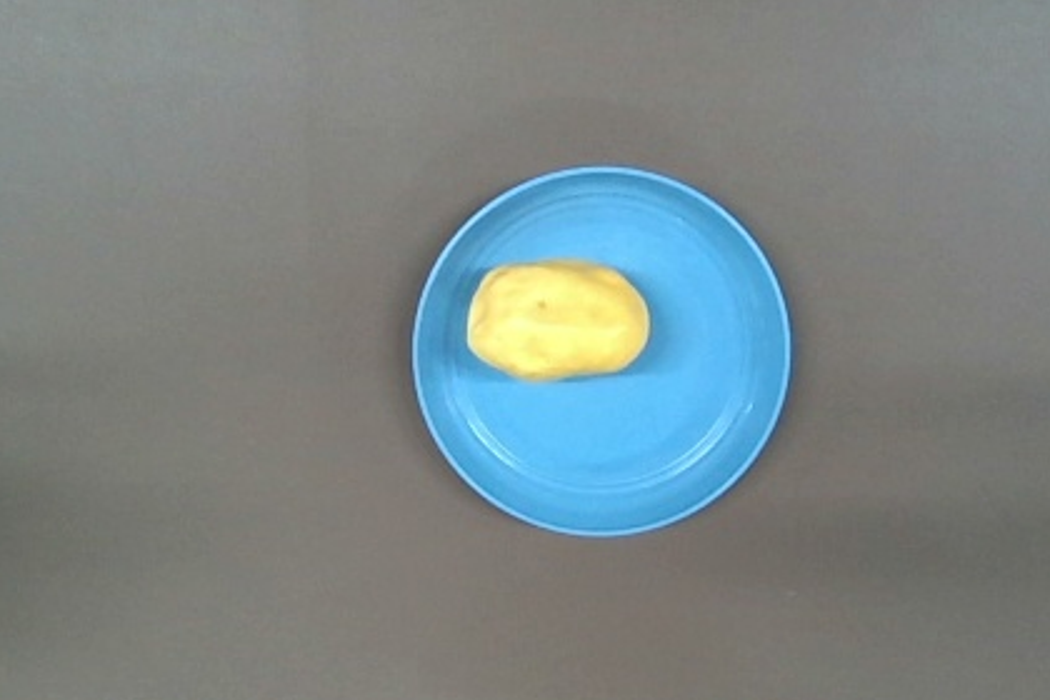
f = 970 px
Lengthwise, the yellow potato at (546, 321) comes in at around 90 millimeters.
